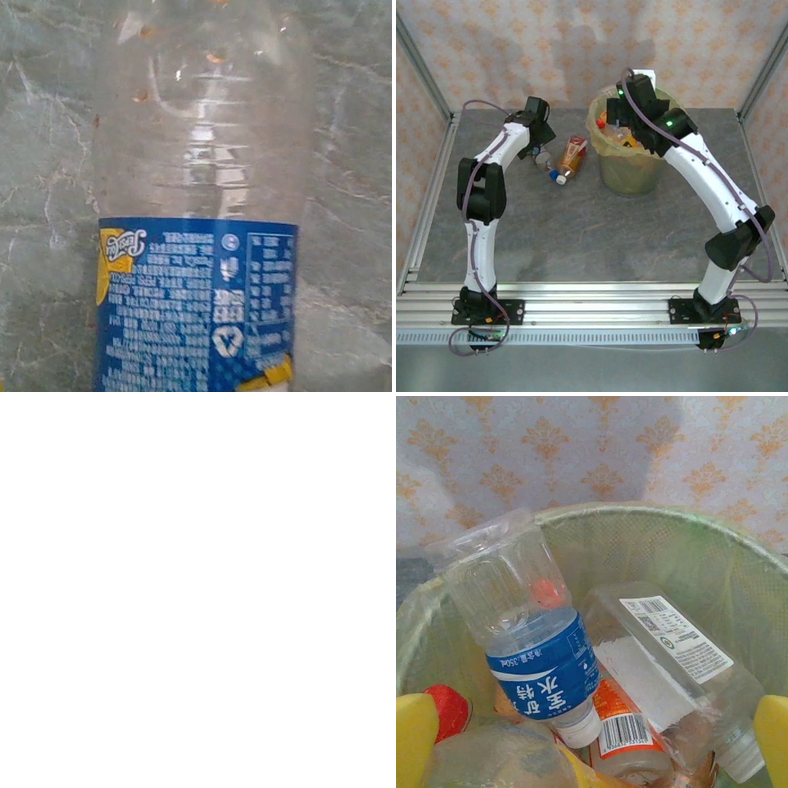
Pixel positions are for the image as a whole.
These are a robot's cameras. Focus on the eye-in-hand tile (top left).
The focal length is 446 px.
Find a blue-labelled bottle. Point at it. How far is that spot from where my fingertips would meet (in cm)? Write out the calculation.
Where the fingertips would meet: pixel (204, 385), depth ≈ 9.4 cm
Blue-labelled bottle: pixel (193, 321), depth ≈ 10.2 cm
Ahead = object depth - fingertip depth = 10.2 - 9.4 = 0.8 cm
Right of the fingertips ≈ -0.2 cm
Down from the fingertips ≈ -1.2 cm
Straight-line distance = √(ahead² + right² + down²) = √(0.8² + (-0.2)² + (-1.2)²) = 1.5 cm
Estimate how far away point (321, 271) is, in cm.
17.0
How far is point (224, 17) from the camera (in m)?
0.17
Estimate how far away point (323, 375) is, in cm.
16.9
